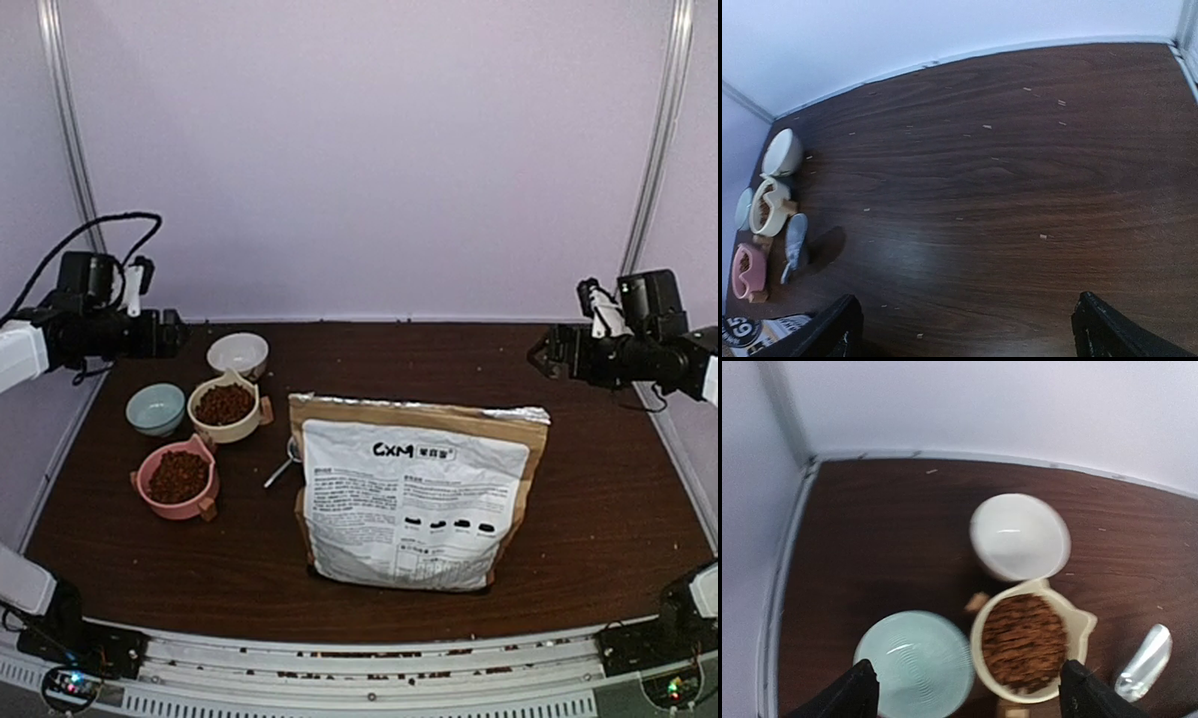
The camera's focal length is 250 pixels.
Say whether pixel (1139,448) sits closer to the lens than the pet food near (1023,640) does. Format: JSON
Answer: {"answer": false}
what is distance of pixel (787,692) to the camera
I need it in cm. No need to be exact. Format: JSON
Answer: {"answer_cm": 22}
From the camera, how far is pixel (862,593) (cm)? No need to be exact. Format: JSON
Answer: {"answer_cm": 30}
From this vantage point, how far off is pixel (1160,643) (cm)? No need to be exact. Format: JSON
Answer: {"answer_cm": 25}
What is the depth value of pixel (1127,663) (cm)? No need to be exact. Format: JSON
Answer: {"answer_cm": 29}
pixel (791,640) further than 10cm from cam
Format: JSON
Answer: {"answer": true}
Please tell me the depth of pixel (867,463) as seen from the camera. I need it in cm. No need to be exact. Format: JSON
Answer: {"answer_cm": 40}
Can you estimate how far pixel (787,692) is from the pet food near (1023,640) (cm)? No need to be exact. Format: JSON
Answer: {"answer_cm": 30}
